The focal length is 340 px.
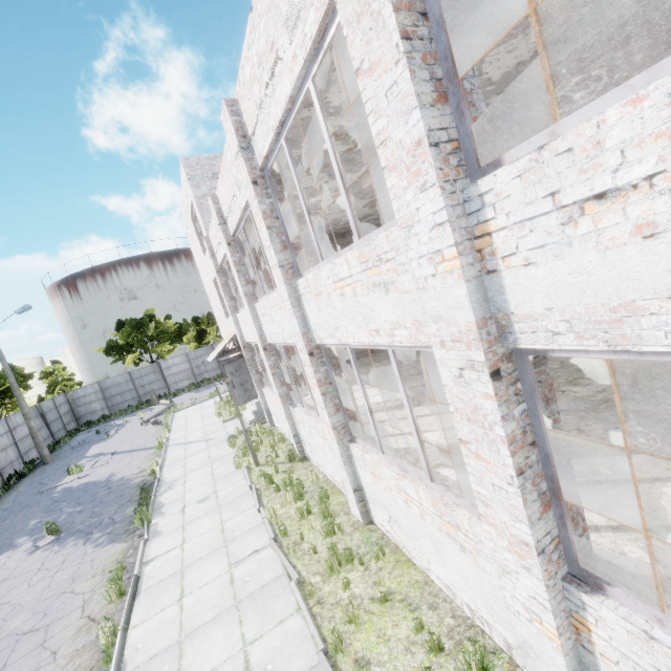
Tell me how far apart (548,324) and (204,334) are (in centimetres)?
4466

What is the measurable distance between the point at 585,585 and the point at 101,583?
1017cm

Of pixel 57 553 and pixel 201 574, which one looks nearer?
pixel 201 574

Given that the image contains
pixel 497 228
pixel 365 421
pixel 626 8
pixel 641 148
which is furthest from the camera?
pixel 365 421

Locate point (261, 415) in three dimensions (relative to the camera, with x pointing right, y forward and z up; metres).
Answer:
(-3.69, 16.75, -4.00)

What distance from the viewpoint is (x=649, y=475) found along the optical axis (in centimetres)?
471

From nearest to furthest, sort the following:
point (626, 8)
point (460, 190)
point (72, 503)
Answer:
1. point (460, 190)
2. point (626, 8)
3. point (72, 503)

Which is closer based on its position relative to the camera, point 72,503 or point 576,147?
point 576,147

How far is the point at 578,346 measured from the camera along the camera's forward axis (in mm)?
2211

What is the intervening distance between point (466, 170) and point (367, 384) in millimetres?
11041

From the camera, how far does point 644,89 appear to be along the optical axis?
1562 mm

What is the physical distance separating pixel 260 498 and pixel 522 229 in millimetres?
9789

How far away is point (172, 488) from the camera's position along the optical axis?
12.3 meters

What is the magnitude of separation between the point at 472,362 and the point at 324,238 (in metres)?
15.6

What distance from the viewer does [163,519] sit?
10.2 meters

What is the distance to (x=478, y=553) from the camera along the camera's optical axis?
4.05 m

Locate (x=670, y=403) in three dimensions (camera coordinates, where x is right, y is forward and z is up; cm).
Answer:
(614, 615, -124)

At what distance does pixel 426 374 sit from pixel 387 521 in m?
6.41

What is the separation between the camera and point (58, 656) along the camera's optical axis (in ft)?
20.9

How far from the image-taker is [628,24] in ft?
19.6

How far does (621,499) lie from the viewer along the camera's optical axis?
4.47 metres

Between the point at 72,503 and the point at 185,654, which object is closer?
the point at 185,654

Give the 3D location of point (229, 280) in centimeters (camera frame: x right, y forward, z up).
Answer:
(-472, 1488, 244)
